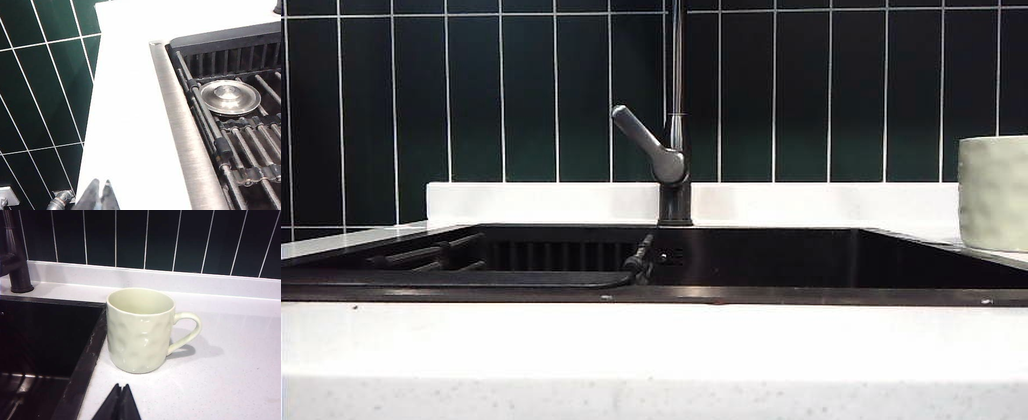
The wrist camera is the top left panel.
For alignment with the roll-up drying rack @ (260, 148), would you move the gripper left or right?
right
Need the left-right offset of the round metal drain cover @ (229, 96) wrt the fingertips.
right 0.152 m
